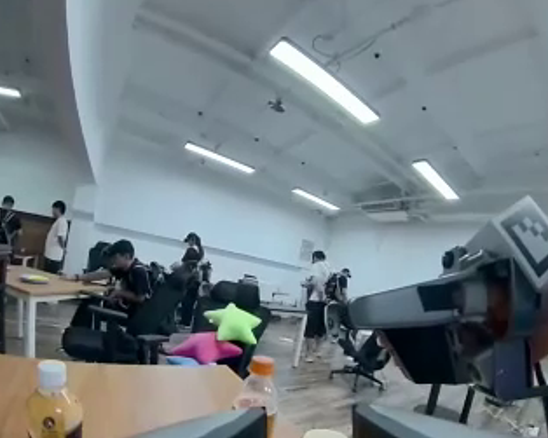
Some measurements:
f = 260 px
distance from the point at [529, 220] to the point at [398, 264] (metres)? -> 5.81
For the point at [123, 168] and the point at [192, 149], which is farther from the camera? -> point at [123, 168]
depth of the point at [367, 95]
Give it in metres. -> 3.52
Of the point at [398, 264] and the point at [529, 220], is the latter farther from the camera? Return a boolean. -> false
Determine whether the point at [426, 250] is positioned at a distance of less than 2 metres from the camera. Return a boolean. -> false
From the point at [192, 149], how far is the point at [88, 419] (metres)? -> 4.46
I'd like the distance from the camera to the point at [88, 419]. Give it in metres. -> 0.39
